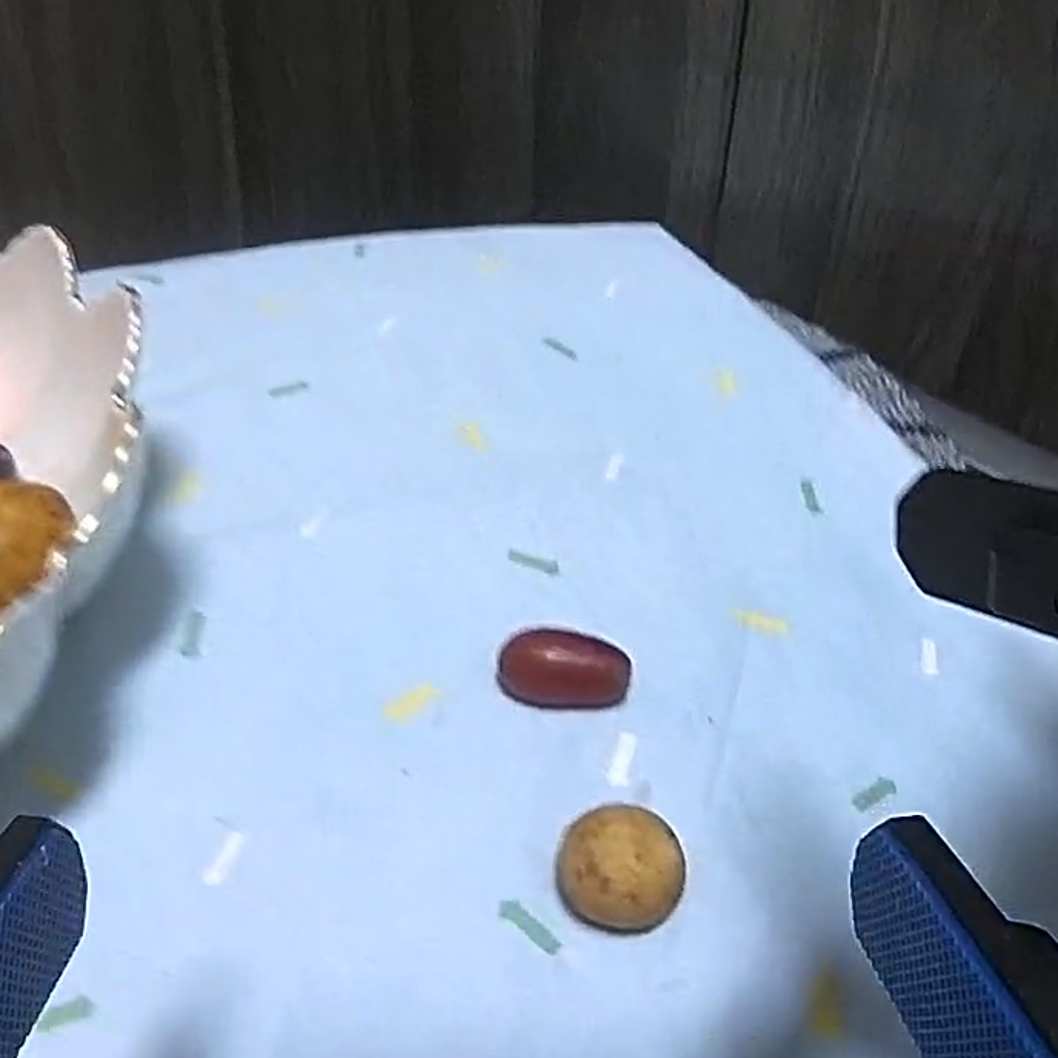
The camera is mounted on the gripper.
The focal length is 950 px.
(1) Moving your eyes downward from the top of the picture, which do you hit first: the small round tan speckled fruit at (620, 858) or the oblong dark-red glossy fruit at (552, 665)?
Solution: the oblong dark-red glossy fruit
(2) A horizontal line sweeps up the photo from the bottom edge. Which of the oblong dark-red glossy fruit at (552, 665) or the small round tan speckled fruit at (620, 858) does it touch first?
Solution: the small round tan speckled fruit
